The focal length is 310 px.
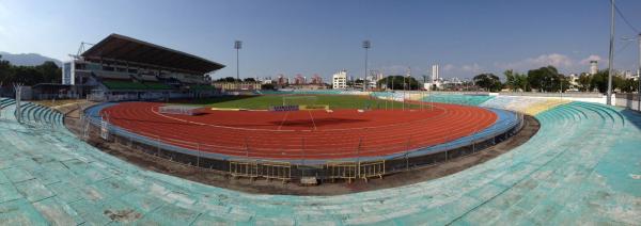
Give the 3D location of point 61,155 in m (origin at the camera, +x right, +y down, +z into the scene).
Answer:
(-7.72, 1.26, 9.12)

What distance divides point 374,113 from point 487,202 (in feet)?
118

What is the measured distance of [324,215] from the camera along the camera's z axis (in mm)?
6766

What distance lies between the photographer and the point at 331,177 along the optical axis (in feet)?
40.6

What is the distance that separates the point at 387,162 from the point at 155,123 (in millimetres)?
24742

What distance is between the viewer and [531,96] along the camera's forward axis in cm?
4800

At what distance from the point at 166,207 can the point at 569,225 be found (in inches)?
308

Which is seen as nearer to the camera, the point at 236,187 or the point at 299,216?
the point at 299,216

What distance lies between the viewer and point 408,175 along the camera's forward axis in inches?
514

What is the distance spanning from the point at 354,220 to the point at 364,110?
40.3m

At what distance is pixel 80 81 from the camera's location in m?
58.7

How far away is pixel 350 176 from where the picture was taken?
12.6m

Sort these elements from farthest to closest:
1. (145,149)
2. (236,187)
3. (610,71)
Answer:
(610,71) > (145,149) > (236,187)

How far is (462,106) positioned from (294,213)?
56.0 m

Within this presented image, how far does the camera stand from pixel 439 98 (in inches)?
2746

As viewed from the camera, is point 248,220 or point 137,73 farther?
point 137,73

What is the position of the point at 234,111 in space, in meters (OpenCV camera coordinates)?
(-12.49, -0.23, 44.47)

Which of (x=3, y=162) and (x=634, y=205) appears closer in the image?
(x=634, y=205)

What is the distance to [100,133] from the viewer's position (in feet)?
67.7

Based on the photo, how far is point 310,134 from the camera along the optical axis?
77.4 feet

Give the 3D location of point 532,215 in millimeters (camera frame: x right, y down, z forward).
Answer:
(4080, 1984, 5891)

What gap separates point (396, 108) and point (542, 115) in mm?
22454

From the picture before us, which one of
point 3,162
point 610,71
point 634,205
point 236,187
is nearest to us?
point 634,205
